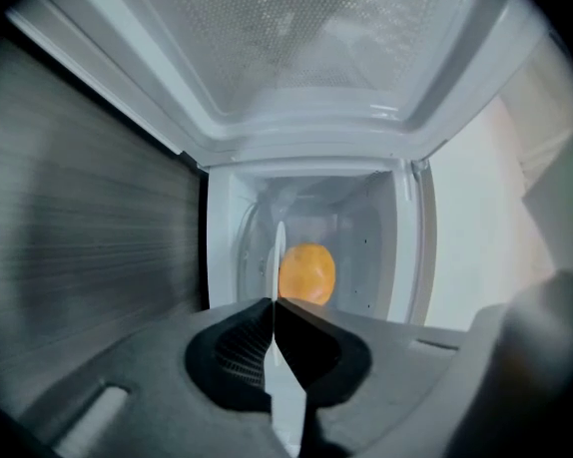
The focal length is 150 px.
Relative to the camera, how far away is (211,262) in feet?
0.498

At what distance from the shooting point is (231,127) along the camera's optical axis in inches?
3.89

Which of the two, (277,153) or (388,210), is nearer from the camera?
(277,153)

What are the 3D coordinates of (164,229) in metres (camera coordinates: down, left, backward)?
(0.000, 0.115, -0.117)

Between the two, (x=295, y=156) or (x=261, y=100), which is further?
(x=295, y=156)

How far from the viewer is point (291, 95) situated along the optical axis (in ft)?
0.252

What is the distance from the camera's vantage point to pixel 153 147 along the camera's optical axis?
0.312 feet

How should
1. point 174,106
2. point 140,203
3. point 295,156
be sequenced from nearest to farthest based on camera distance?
1. point 174,106
2. point 140,203
3. point 295,156

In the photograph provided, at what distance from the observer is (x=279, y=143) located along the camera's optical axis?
4.65 inches

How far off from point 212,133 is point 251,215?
118 mm

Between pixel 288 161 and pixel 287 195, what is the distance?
216mm

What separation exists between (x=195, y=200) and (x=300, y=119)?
0.144m

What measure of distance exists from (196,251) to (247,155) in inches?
4.95

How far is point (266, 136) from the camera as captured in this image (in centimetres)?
11.0

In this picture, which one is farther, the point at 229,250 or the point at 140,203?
the point at 229,250

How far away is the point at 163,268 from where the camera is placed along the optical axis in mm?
114

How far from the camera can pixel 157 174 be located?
0.344 ft

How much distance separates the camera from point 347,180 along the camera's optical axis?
0.208 metres

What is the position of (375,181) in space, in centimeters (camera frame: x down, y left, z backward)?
(-5.9, -11.3, -17.1)

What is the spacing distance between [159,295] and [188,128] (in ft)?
0.485

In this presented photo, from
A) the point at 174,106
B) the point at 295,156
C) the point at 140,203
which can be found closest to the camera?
the point at 174,106

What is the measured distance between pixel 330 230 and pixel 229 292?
1.049 ft

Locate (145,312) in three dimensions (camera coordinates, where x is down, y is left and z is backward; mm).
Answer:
(73, 119, -88)
